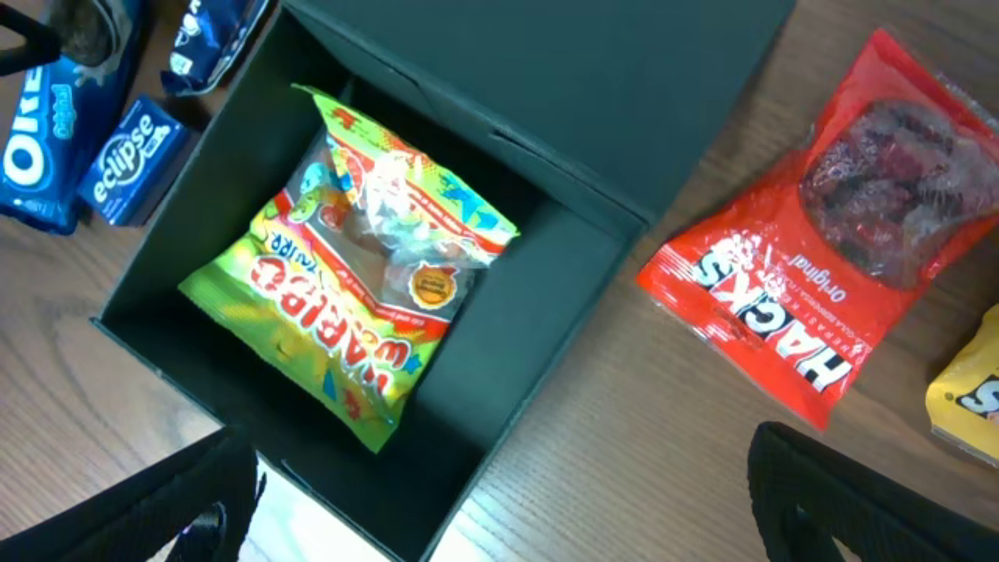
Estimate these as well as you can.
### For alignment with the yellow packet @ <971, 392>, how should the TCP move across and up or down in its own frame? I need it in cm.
22.3 right; 7.5 down

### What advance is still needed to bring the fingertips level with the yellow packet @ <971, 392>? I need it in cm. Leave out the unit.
12.2

